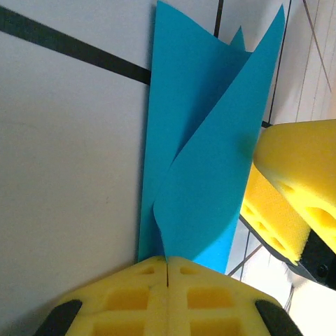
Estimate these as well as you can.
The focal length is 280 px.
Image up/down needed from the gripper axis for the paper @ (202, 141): Up.
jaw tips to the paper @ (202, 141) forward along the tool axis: 24 millimeters.
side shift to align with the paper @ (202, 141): Right 14 millimeters.
